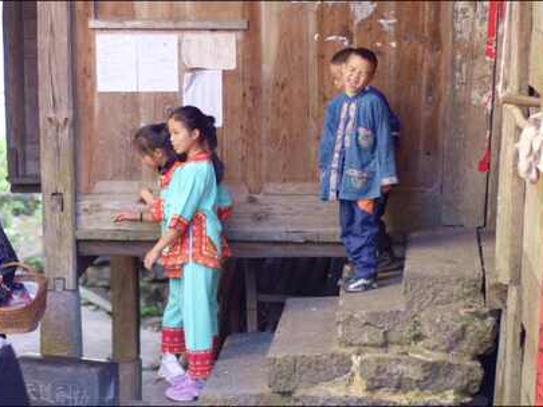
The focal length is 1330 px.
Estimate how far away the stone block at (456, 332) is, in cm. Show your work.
Edge pixels: (418, 325), (495, 334)
True span: about 39.1 cm
Span in pixels = sqrt((495 - 418)^2 + (334 - 325)^2) = 78 px
Distance = focal length * true span / span in pixels = 1330 * 39.1 / 78 = 666.7 cm
